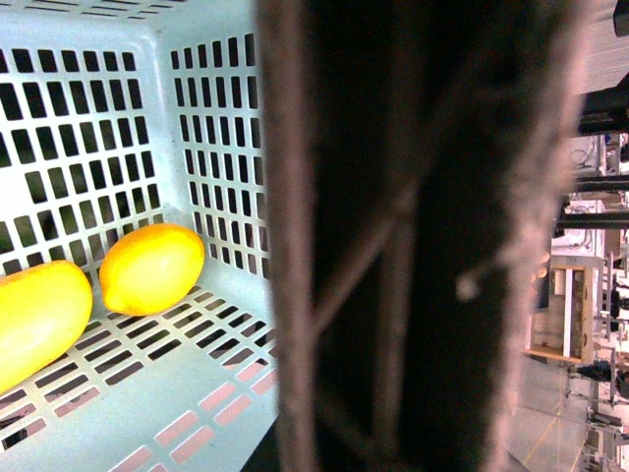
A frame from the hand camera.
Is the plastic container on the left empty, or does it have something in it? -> It has yellow fruit-like items in it.
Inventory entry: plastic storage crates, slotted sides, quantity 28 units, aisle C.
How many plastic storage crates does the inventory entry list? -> The entry lists 28 units.
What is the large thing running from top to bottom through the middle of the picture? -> It is a dark, blurry object close to the camera, probably part of the gripper.
From where this photo was taken, how far away is the point at 58,185? Use millimeters. No need to be exact. Return JSON. -> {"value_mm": 271}
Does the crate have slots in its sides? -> Yes, it does.
